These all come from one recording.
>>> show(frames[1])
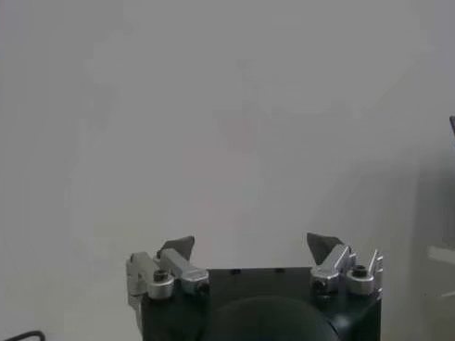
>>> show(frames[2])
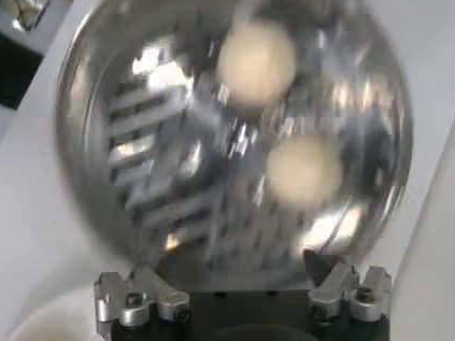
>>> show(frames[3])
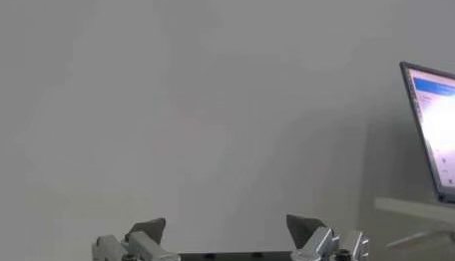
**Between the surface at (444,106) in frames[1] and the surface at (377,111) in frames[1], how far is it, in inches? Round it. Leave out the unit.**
7

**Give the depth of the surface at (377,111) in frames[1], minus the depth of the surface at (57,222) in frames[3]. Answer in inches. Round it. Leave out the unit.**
5

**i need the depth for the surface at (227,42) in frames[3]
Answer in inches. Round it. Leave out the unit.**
23

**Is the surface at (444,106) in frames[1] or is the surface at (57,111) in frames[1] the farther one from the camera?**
surface at (444,106) in frames[1]

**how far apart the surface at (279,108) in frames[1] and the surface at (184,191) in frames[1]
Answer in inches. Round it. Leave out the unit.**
9

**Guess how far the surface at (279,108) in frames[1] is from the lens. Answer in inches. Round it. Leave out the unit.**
23

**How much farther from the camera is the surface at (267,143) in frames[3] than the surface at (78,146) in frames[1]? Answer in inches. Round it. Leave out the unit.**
3

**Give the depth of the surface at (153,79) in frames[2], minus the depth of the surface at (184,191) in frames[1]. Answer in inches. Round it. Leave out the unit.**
-7

